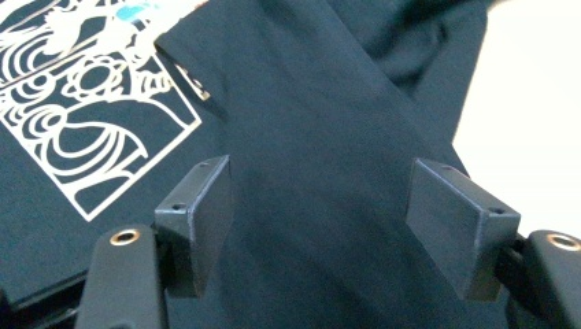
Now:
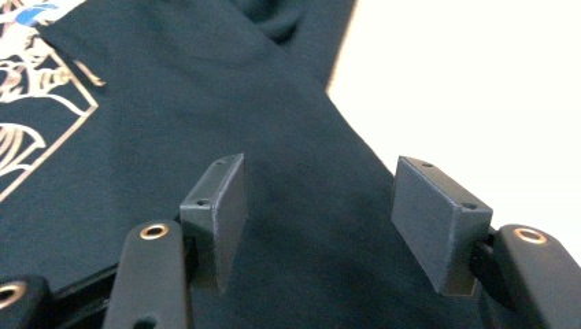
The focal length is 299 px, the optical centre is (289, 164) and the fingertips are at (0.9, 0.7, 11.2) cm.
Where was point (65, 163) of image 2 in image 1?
[168, 177]
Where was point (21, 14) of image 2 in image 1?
[122, 9]
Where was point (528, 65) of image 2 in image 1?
out of view
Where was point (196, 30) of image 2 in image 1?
[315, 63]
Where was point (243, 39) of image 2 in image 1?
[363, 79]
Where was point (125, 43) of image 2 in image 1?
[239, 64]
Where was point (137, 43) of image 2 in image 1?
[252, 66]
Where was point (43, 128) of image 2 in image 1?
[145, 135]
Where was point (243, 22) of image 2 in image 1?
[363, 60]
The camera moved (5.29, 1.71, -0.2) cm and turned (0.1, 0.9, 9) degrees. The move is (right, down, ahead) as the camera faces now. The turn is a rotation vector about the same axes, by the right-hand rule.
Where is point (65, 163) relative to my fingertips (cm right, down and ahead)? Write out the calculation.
Match in image 1: (168, 177)
Lens distortion: small
Corrected for the turn = (168, 177) rotated by (-0.1, -0.9, -9) degrees = (166, 197)
Parallax in x = 166 − 65 = 101 px
Pixels from centre = 166 − 289 = -123 px
Depth = (focal length × move right − pixels from centre × move ahead) ÷ parallax = (299 × 5.29 − (-123) × (-0.2)) ÷ 101 = (1581.71 − 24.6) ÷ 101 = 1557.11 ÷ 101 = 15.4 cm
Right of the camera ≈ -11.7 cm
Down from the camera ≈ 0.0 cm
From the fingertips = (right, down, depth) − fingertips = (-11.7, 0.0, 15.4) − (0.9, 0.7, 11.2) = (-12.6, -0.7, 4.2) cm
Would closing now pinch that exact spot? no
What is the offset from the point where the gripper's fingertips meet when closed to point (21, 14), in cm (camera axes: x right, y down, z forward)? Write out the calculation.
Match in image 1: (122, 9)
Lens distortion: small
Corrected for the turn = (122, 9) rotated by (-0.1, -0.9, -9) degrees = (93, 37)
Parallax in x = 93 − 21 = 72 px
Pixels from centre = 93 − 289 = -196 px
Depth = (focal length × move right − pixels from centre × move ahead) ÷ parallax = (299 × 5.29 − (-196) × (-0.2)) ÷ 72 = (1581.71 − 39.2) ÷ 72 = 1542.51 ÷ 72 = 21.4 cm
Right of the camera ≈ -19.4 cm
Down from the camera ≈ -10.8 cm
From the fingertips = (right, down, depth) − fingertips = (-19.4, -10.8, 21.4) − (0.9, 0.7, 11.2) = (-20.3, -11.5, 10.2) cm
Would closing now pinch that exact spot? no
